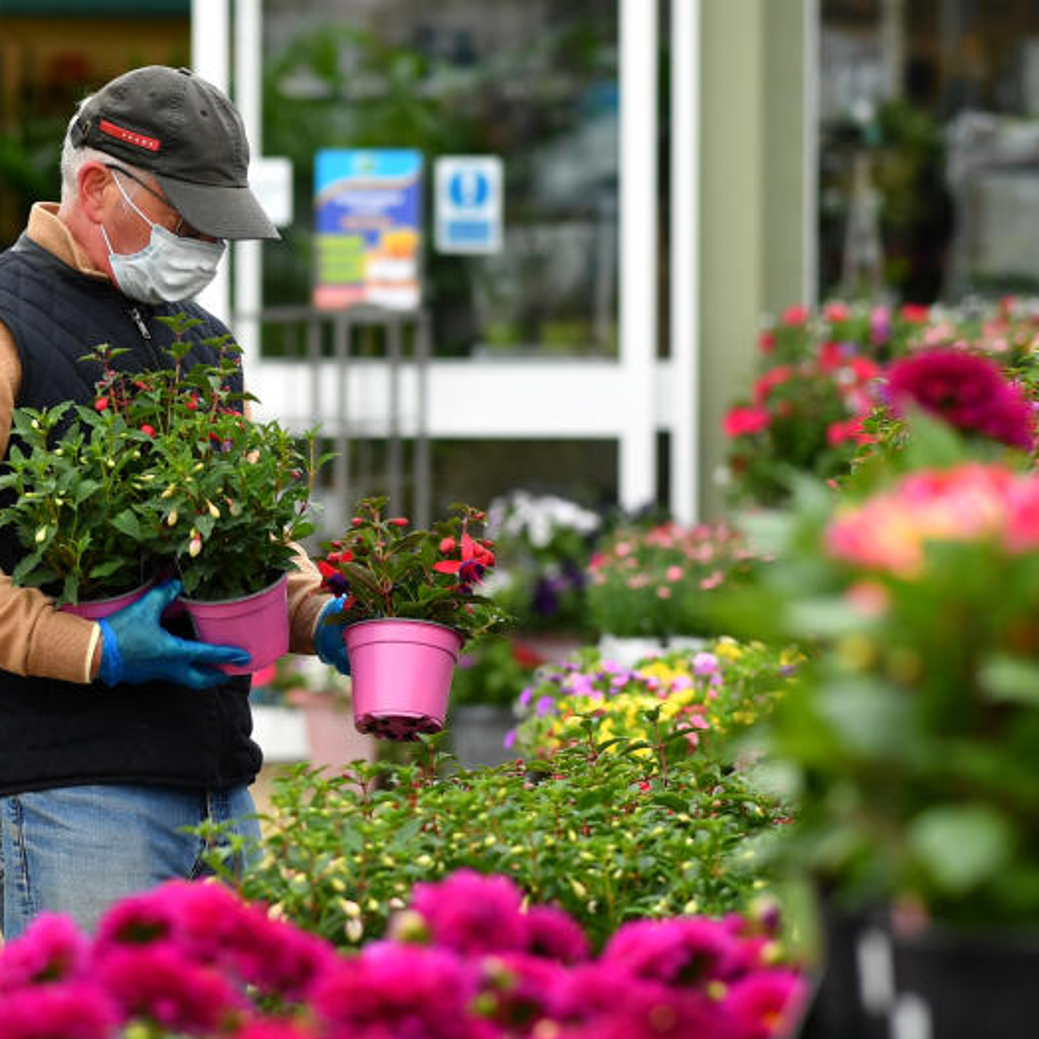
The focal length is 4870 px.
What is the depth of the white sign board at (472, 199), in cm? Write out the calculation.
Edge pixels: (468, 155), (468, 255)
Actual span ≈ 24.6 cm
Span in pixels = 255 − 155 = 100 px
Distance = focal length × actual span ÷ span in pixels = 4870 × 24.6 ÷ 100 = 1198.0 cm
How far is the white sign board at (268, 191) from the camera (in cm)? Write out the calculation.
Edge pixels: (277, 156), (277, 228)
Actual span ≈ 17.3 cm
Span in pixels = 228 − 156 = 72 px
Distance = focal length × actual span ÷ span in pixels = 4870 × 17.3 ÷ 72 = 1170.2 cm
